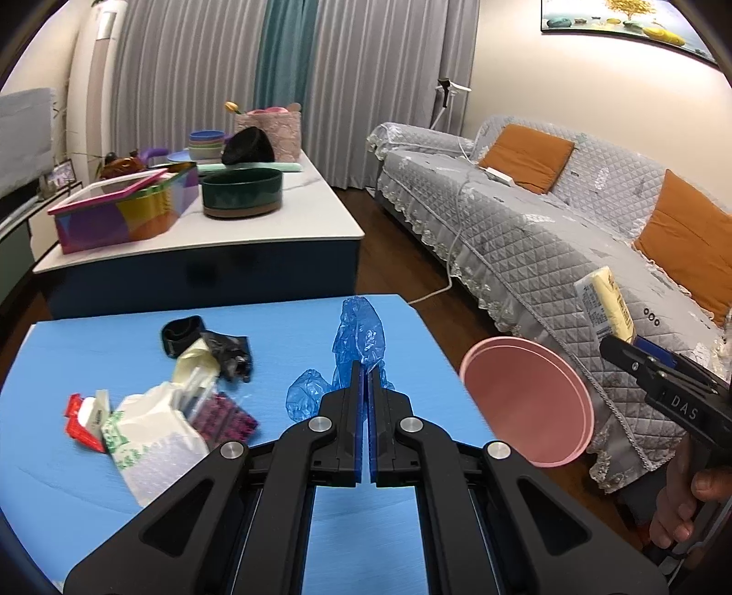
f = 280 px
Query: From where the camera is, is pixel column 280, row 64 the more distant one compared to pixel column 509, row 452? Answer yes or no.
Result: Yes.
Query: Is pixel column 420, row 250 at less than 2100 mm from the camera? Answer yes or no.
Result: Yes.
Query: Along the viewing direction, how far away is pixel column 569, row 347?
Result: About 553 mm.
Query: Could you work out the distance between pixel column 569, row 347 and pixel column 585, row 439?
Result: About 342 mm.
